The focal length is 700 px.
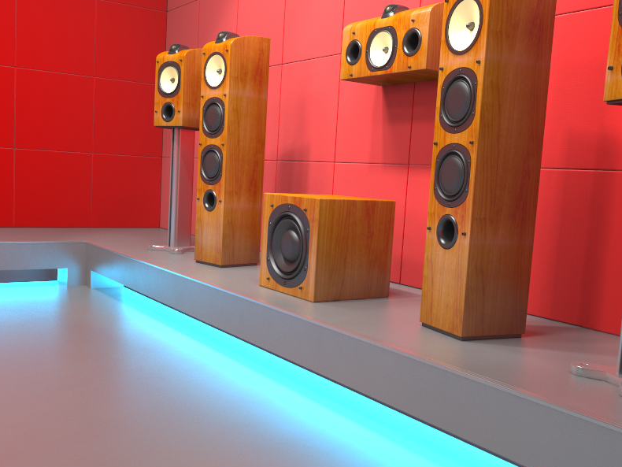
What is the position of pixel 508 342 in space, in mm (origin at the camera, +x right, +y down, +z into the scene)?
(555, 307, 1985)

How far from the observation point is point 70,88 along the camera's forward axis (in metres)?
4.50

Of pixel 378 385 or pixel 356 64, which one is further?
pixel 356 64

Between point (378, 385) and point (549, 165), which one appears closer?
point (378, 385)

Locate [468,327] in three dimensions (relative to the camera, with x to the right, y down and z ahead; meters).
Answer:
(0.44, 0.26, 1.96)

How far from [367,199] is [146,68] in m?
2.82

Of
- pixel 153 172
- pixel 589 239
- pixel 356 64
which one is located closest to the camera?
pixel 589 239

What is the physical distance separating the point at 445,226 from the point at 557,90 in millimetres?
680

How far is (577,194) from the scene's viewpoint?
228 centimetres

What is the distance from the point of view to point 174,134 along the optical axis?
3.56 m

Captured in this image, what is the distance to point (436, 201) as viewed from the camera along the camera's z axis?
2.07m

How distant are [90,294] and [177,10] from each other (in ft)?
7.01

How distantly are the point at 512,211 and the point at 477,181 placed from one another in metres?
0.15

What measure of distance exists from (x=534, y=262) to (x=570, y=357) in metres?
0.60

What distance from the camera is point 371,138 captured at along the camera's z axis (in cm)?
310

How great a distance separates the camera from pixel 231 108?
10.1ft

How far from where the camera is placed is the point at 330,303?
2411mm

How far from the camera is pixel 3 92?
4.27m

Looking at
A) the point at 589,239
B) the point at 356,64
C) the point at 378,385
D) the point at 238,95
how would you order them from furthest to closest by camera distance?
1. the point at 238,95
2. the point at 356,64
3. the point at 589,239
4. the point at 378,385

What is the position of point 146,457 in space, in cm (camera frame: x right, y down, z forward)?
(-39, 53, 163)

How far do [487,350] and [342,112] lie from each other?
5.49 ft

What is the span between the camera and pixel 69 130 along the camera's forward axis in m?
4.53

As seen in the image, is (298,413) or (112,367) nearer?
(298,413)
